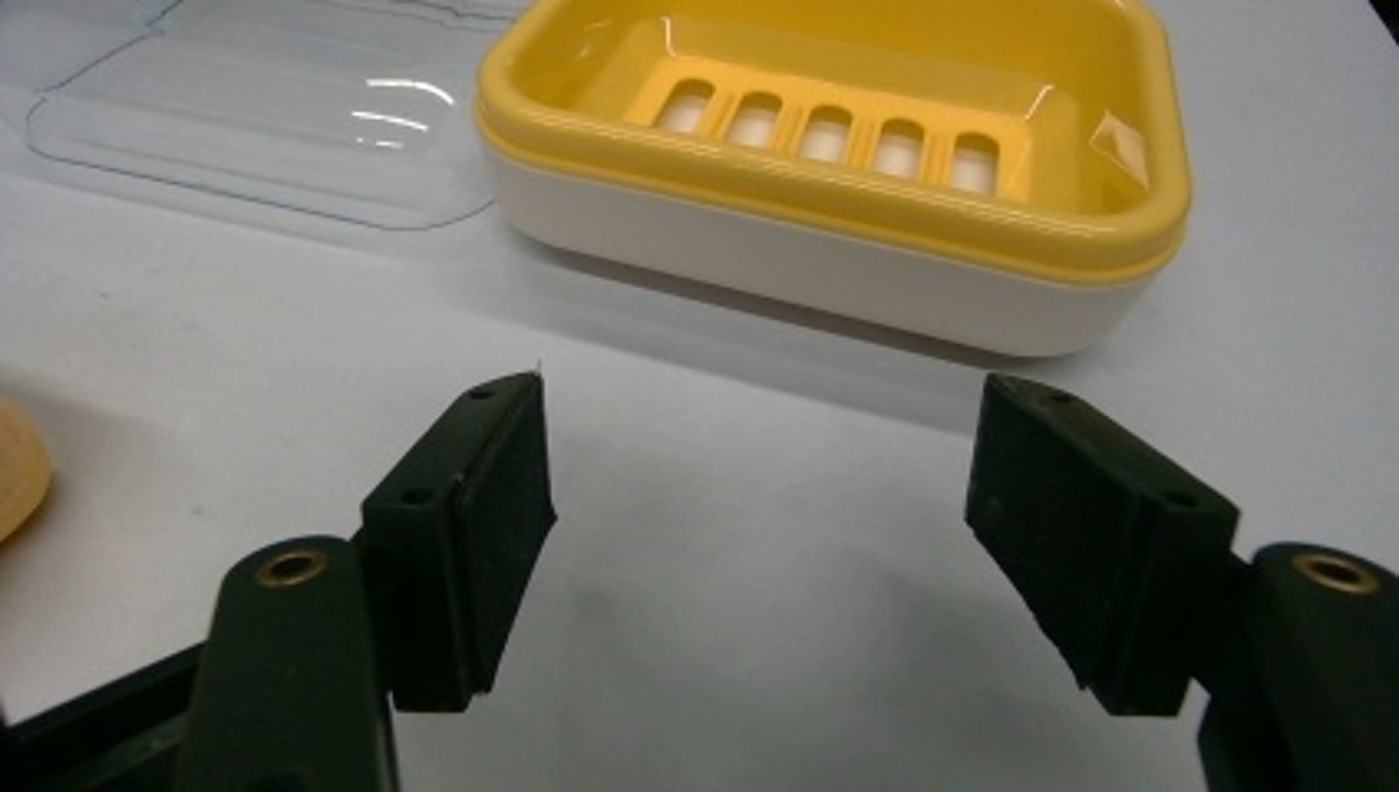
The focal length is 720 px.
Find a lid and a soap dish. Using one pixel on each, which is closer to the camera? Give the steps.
Lid: at (262, 117), depth ~ 18.5 cm
Soap dish: at (843, 183), depth ~ 11.6 cm
Comparison: 11.6 < 18.5
Answer: soap dish
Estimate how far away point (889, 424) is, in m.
0.13
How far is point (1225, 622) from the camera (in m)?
0.07
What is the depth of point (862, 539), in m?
0.12
